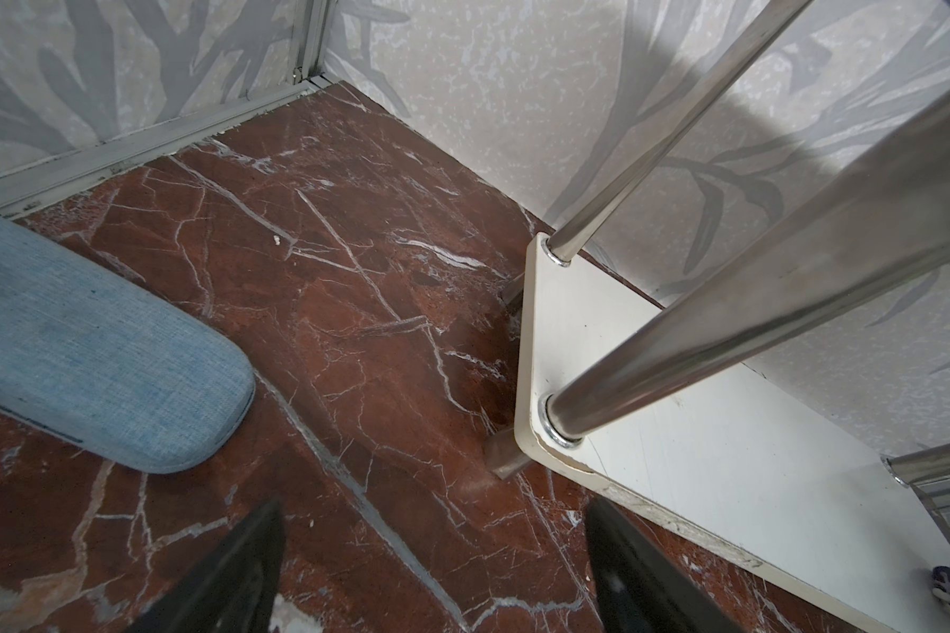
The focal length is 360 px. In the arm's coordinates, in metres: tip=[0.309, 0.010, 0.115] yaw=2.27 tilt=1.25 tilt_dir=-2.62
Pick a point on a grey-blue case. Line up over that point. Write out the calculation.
Grey-blue case: at (69, 342)
Spot straight below the gripper: (328, 586)
Error right in the image ≈ -0.126 m
Error up in the image ≈ 0.064 m
Image right, in the arm's axes = (cos(yaw), sin(yaw)) = (cos(2.27), sin(2.27)) = (-0.644, 0.765)
Image up, in the arm's axes = (-sin(yaw), cos(yaw)) = (-0.765, -0.644)
Move = error right × image right + error up × image up = -0.126 × (-0.644, 0.765) + 0.064 × (-0.765, -0.644) = (0.032, -0.138) m
Goal = tip + move = (0.309, 0.010) + (0.032, -0.138) = (0.341, -0.128) m
Distance to move = √(0.032² + (-0.138)²) = 0.142 m
Already lined up (within 0.02 m)? 0.142 ≥ 0.02, so no
